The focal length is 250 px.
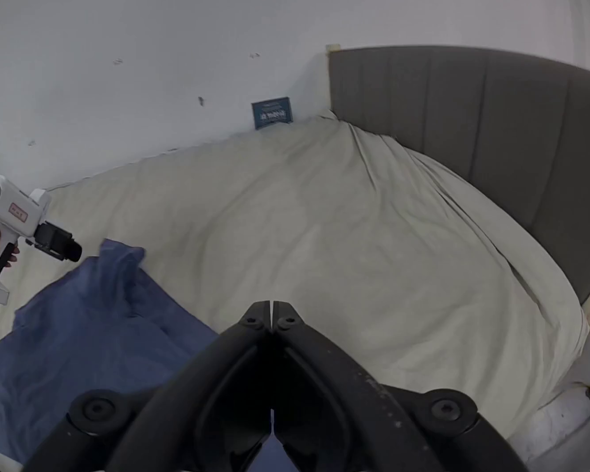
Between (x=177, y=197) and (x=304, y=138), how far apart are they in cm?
46.3

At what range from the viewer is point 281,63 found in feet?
3.03

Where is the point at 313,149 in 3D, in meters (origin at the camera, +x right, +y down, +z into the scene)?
(0.055, -0.248, 0.698)

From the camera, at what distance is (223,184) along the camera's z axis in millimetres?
612

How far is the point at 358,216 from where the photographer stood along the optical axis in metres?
0.45

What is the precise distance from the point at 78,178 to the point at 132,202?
0.75m

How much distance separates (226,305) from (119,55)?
1117 millimetres

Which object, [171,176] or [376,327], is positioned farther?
[171,176]

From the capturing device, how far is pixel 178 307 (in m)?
0.33

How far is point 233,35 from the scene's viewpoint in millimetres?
797

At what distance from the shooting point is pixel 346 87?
0.81 m

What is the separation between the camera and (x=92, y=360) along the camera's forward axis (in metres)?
0.26

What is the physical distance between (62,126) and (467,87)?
4.963 ft

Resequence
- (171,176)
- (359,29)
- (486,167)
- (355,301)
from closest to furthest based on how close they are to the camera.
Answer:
(355,301)
(486,167)
(171,176)
(359,29)

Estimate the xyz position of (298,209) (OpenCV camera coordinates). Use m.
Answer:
(0.007, -0.050, 0.485)

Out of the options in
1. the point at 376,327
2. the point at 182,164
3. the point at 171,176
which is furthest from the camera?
the point at 182,164

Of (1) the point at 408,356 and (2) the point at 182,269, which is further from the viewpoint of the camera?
(2) the point at 182,269

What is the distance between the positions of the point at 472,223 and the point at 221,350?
449 mm

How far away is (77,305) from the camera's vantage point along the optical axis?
12.73 inches

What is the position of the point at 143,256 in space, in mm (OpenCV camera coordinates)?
(-280, 48, 414)

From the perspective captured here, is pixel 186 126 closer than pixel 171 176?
No

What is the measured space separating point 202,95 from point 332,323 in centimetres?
103.8

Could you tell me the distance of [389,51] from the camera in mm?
514
